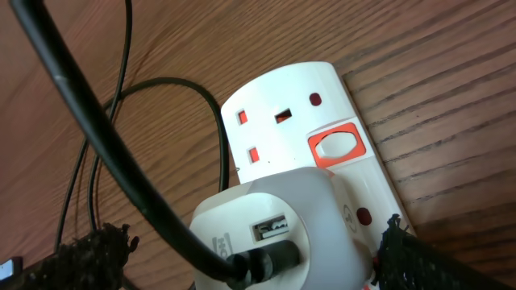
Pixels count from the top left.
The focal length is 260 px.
The range from the camera to the spot at (334, 99) is 11.9cm.
Of the white adapter at pixel (266, 234) and the spot at (195, 95), the lower depth value goes to the white adapter at pixel (266, 234).
Between the spot at (151, 56) and the red-framed switch at pixel (337, 147), the one lying at greater depth is the spot at (151, 56).
In camera coordinates, the spot at (447, 20) has a depth of 11.8cm.
The image puts the spot at (316, 175) at a depth of 8.8cm.
In this image, the depth of the spot at (111, 94) is roughly 26.9cm.
From where the picture was taken, the spot at (333, 102) is about 11.8cm away.
A straight line from the red-framed switch at pixel (337, 147) to the white adapter at pixel (266, 234) would be 5.0cm long.
